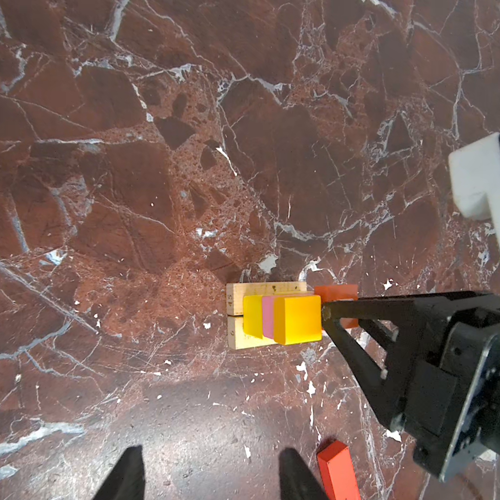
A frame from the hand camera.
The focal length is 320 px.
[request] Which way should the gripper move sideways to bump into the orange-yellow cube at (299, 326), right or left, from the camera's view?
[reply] Right
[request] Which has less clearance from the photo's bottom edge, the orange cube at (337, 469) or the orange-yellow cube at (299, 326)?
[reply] The orange cube
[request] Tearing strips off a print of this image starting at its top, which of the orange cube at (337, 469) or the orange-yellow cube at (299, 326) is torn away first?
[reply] The orange-yellow cube
